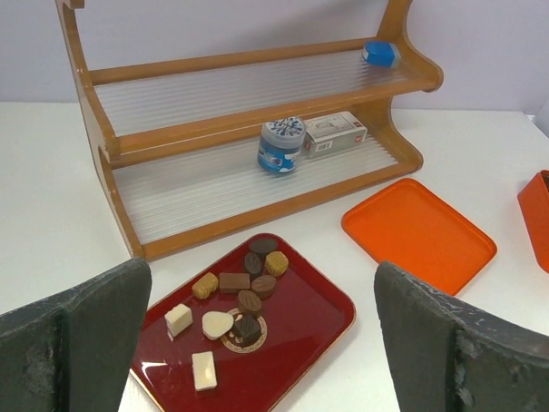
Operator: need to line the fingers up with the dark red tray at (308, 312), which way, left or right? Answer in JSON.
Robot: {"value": "right"}
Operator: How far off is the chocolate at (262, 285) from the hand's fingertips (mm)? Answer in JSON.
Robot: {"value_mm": 332}
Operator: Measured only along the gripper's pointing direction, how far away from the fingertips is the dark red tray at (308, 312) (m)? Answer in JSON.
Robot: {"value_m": 0.134}
